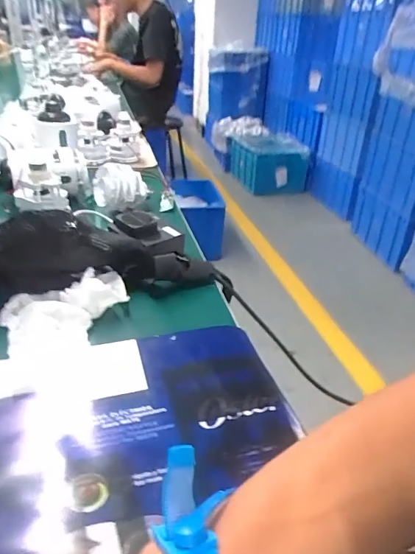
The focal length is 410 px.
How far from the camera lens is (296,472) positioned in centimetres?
23.0

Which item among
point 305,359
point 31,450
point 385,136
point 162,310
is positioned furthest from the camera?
point 385,136

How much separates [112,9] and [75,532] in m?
2.323

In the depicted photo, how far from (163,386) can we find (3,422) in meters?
0.117

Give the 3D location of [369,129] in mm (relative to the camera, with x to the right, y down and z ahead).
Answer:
(952, -866, 2433)

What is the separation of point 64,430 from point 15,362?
0.083 meters

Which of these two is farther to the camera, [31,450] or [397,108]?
[397,108]

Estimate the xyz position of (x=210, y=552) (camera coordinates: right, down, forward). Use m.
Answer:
(0.001, 0.126, 0.190)

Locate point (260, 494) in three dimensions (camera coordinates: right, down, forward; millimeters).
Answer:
(28, 115, 219)

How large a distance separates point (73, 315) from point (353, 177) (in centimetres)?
265.5

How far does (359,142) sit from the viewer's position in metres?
2.587

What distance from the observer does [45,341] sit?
1.178 ft

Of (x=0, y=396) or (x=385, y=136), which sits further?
(x=385, y=136)

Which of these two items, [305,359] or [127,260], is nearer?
[127,260]

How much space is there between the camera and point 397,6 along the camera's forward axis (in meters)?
1.866

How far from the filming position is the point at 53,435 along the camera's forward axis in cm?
29.0

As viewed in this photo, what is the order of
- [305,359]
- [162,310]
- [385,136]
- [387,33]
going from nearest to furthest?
[162,310]
[305,359]
[387,33]
[385,136]

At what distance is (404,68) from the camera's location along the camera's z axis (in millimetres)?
1932

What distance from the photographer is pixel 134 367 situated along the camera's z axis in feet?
1.147

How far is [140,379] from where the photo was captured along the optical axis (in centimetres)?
33.8

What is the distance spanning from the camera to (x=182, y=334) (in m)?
0.385

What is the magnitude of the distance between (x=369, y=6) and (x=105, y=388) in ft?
8.243

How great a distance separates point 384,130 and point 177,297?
221.5 centimetres
